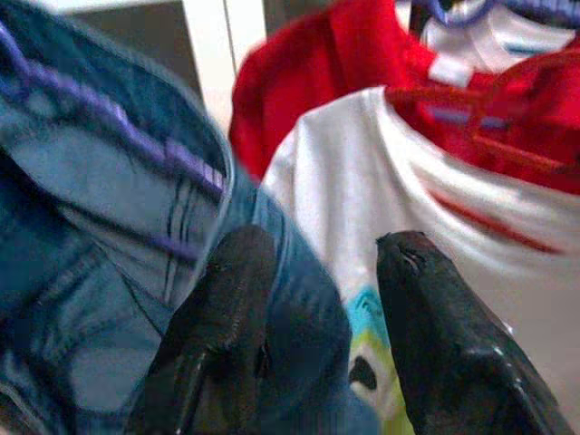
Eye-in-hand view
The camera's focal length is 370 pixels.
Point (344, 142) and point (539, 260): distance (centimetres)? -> 14.9 cm.
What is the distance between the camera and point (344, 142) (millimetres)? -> 275 mm.
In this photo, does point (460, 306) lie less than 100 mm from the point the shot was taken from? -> Yep.
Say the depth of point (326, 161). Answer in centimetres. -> 28.9 cm.
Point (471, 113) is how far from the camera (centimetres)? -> 24.0 cm.
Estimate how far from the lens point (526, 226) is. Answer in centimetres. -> 23.0 cm.
